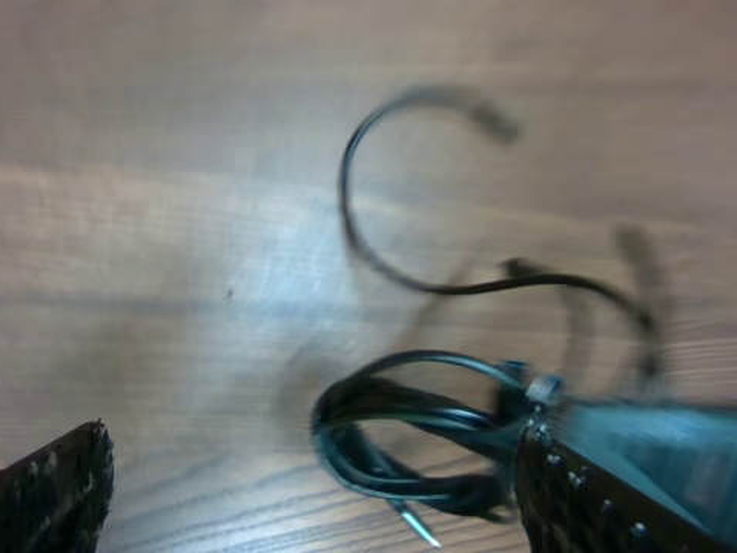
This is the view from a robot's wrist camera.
> What depth does the camera see the surface at (277, 257) at (centimeters)? Round it. Leave out the unit.
31
> How far does the camera sit from the surface at (614, 48) (centimeters)? Round it. Leave out the unit.
41
> Estimate the camera's range to the surface at (223, 191). [centimeters] Round it. Leave out the unit.
30
> Is the surface at (450, 264) or is the surface at (693, 45) the farther one from the camera?
surface at (693, 45)
